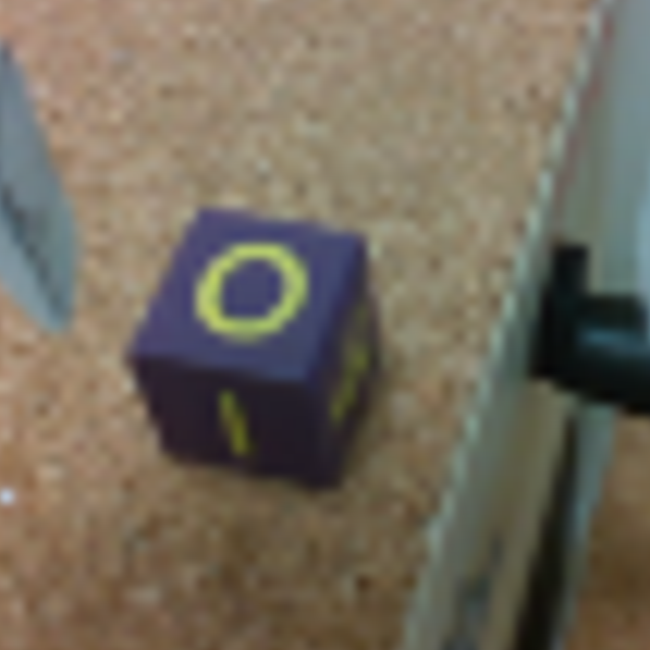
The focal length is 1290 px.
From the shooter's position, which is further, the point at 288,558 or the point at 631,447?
the point at 631,447

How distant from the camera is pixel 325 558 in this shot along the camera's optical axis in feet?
0.770

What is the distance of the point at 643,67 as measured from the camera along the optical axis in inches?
19.07

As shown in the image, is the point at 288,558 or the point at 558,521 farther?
the point at 558,521

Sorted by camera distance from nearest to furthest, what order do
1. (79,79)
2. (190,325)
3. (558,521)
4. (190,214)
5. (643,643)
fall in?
(190,325) → (190,214) → (79,79) → (643,643) → (558,521)

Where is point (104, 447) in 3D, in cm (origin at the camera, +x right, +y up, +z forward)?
(-4.2, -2.4, 25.5)

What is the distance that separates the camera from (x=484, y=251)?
0.275 meters

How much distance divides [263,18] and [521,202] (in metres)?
0.093

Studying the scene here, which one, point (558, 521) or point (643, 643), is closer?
point (643, 643)

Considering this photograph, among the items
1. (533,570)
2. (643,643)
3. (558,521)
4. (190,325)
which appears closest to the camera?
(190,325)

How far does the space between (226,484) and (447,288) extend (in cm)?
6.3

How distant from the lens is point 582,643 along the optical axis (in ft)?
1.451

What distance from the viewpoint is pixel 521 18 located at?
0.323 meters

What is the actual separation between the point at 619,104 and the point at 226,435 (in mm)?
316

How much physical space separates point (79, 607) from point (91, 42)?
15.8cm

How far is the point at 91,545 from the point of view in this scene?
242 mm

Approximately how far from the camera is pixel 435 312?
26.6 centimetres

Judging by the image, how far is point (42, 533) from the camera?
0.244 m

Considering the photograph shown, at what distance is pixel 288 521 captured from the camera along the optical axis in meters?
0.240

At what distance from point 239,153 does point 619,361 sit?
4.44 inches

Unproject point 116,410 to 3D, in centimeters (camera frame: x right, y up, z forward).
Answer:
(-4.1, -1.7, 26.0)

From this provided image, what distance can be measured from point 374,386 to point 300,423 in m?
0.033

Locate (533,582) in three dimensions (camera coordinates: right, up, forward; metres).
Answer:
(0.079, -0.098, 0.491)
